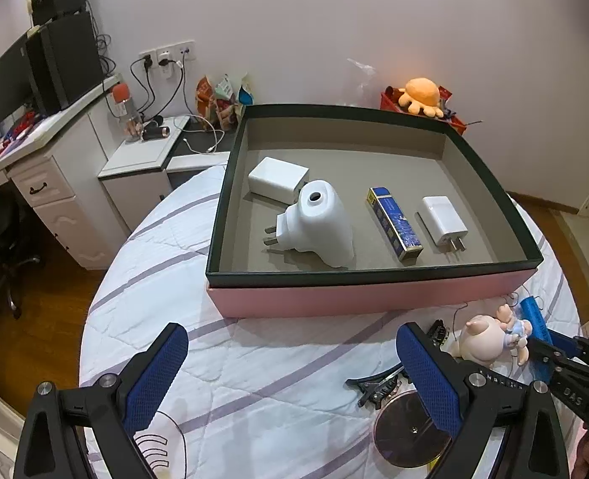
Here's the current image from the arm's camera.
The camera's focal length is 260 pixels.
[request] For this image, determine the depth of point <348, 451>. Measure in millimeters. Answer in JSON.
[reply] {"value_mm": 124}
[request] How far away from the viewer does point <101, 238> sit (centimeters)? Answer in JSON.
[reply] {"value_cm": 83.1}
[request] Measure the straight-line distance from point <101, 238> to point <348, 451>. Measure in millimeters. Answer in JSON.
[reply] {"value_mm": 1082}
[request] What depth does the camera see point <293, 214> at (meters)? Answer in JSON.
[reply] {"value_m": 0.192}
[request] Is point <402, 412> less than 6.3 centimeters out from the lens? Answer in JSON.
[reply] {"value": false}
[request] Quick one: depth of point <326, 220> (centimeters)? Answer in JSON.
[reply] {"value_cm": 17.5}
